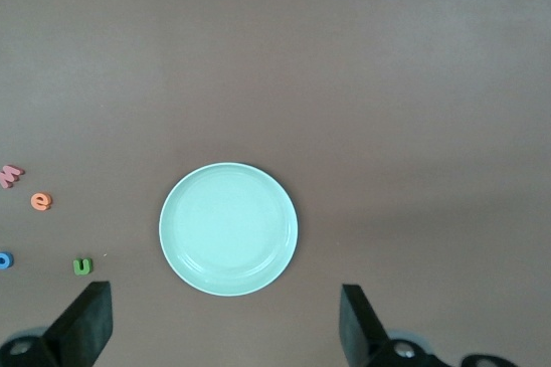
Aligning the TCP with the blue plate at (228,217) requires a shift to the left.
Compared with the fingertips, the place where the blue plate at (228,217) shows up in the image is higher.
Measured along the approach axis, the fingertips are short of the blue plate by 40.2 cm.
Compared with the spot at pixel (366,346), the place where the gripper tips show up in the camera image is higher.
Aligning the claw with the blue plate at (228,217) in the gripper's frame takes 2.4 cm to the left and 8.5 cm down.
